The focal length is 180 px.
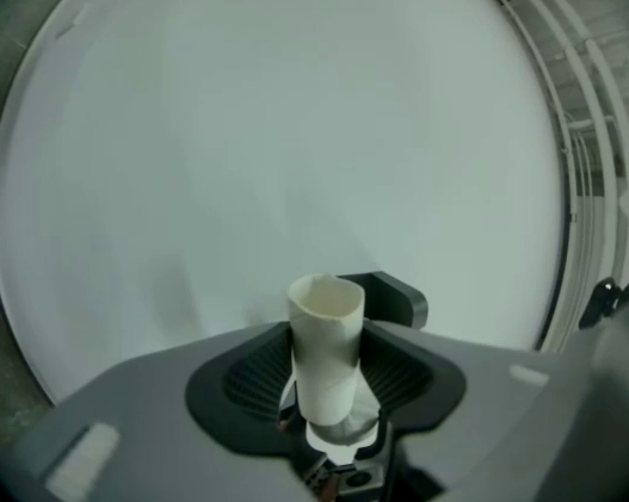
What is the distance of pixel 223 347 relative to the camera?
74 millimetres

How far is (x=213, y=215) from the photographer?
7.69 inches

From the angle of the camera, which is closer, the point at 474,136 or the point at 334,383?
the point at 334,383

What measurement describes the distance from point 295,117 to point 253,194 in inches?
4.46

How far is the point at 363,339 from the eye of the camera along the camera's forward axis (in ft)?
0.340

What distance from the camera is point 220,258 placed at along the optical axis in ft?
0.667

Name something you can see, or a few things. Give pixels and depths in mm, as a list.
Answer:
- empty tube [327, 346]: 98 mm

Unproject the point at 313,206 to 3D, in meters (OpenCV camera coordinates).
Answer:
(-0.002, -0.053, 0.211)

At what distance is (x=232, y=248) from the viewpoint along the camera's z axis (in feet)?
0.669

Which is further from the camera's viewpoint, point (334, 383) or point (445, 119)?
point (445, 119)

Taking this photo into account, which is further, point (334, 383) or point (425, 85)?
point (425, 85)

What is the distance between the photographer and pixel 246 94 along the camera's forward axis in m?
0.178

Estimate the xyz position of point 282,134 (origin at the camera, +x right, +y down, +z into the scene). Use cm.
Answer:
(-4.1, -14.3, 19.2)

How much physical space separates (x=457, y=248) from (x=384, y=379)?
0.273m

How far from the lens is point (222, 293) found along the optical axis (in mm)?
210

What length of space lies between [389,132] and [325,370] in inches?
11.10

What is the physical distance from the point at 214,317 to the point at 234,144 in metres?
0.219

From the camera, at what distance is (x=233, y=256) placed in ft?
0.674
